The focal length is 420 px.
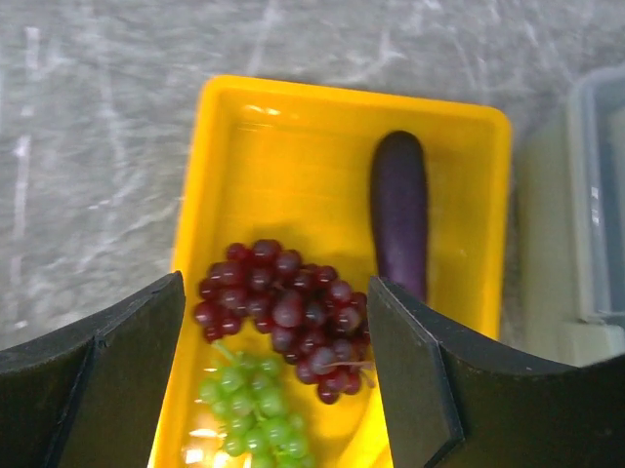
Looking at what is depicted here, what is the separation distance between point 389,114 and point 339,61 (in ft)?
0.328

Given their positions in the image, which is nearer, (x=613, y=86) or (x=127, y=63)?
(x=613, y=86)

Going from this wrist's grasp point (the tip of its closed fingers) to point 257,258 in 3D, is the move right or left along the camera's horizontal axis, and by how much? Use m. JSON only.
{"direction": "left", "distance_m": 0.030}

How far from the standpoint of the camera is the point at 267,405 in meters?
0.321

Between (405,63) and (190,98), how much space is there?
20.9 cm

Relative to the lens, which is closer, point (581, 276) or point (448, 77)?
point (581, 276)

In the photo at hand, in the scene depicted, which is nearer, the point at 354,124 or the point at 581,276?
the point at 581,276

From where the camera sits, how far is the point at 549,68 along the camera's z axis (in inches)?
16.38

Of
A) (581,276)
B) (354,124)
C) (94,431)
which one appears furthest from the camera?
(354,124)

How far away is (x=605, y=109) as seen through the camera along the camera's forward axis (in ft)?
0.953

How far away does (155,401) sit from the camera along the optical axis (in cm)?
11.8

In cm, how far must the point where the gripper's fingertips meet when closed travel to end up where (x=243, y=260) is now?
18.2

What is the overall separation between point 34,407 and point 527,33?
492 mm

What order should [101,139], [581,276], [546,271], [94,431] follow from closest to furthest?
1. [94,431]
2. [581,276]
3. [546,271]
4. [101,139]

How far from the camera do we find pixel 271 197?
0.384m

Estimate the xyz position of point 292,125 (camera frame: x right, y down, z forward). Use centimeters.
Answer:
(-1.9, -9.8, 38.0)

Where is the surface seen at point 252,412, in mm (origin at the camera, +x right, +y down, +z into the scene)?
(-48, 141, 331)

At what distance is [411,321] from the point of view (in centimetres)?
9.8

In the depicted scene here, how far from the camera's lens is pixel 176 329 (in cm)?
13.8

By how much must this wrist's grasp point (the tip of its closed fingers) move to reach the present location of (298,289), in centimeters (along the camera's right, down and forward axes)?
(0.2, 2.5, 18.3)

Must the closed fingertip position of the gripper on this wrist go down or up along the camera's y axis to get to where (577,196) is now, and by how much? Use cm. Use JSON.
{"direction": "up", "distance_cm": 4.3}

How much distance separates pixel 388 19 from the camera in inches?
16.39

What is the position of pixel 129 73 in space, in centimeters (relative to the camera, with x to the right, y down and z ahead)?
(-17.7, -15.5, 39.8)

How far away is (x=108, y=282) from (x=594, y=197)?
382mm

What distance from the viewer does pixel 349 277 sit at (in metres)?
0.378

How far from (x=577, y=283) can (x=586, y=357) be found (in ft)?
0.157

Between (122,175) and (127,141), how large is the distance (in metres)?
0.033
